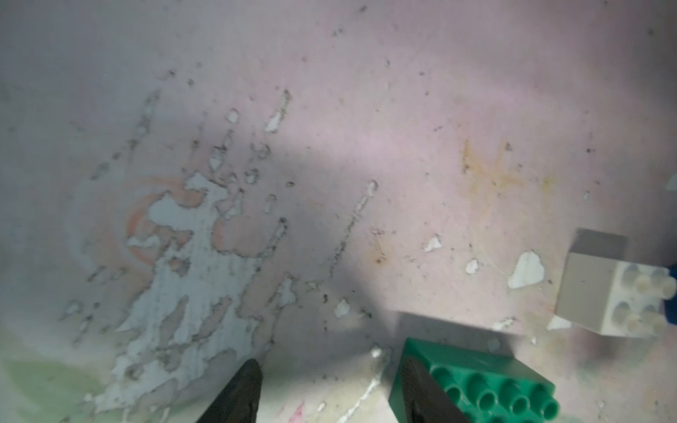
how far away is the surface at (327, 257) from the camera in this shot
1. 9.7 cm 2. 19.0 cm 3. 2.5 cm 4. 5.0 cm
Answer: 1
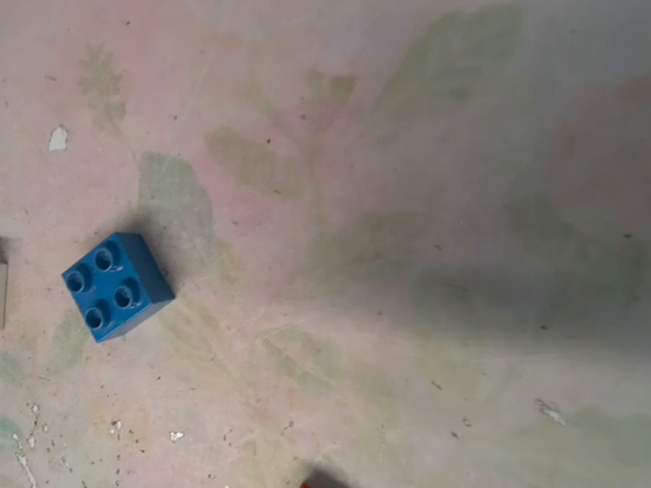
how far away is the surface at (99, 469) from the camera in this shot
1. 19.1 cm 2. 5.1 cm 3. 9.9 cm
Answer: 1
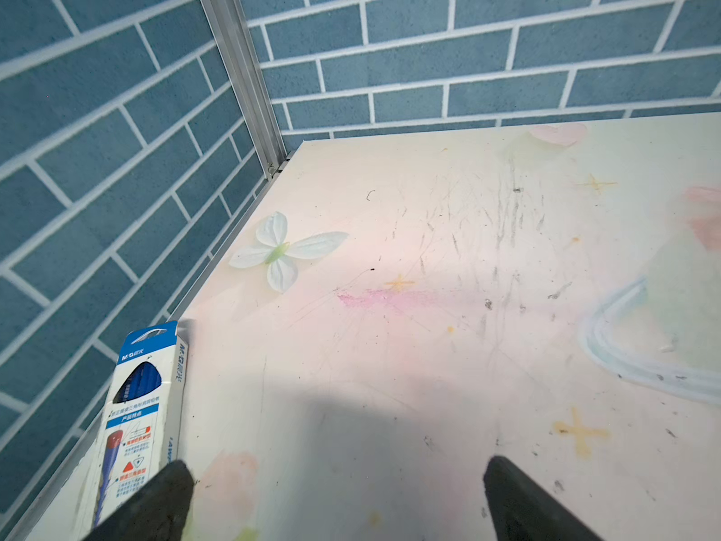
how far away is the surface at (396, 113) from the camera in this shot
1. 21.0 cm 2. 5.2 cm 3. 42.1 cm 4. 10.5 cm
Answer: 3
